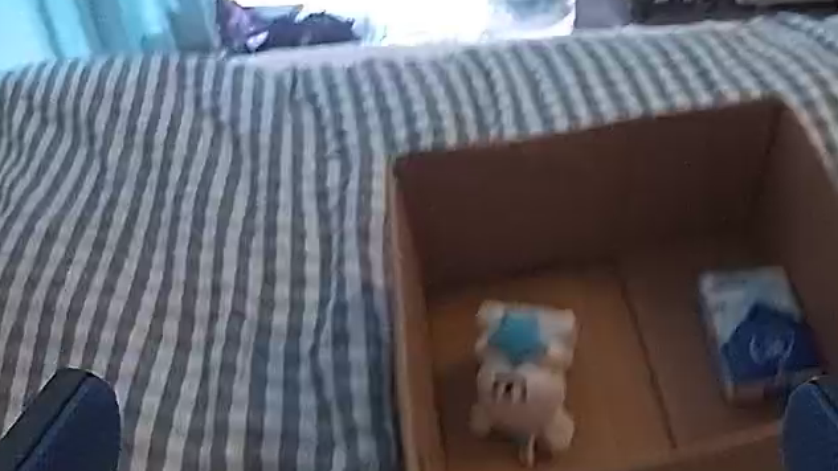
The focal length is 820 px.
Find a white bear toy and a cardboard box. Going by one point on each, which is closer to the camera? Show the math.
White bear toy: pixel (520, 402), depth: about 37.2 cm
Cardboard box: pixel (609, 224), depth: about 45.1 cm
Compare the depths: 37.2 < 45.1
Answer: white bear toy
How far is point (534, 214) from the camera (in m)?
0.437
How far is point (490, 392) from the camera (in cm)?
37.6
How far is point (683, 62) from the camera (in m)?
0.612
